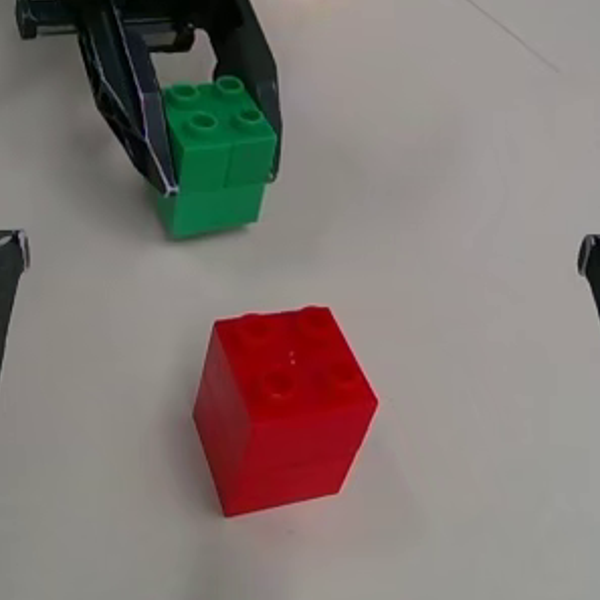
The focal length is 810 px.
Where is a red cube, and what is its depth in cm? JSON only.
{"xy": [287, 403], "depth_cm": 17.9}
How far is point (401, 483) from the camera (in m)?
0.214
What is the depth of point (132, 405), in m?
0.216
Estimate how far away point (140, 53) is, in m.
0.255
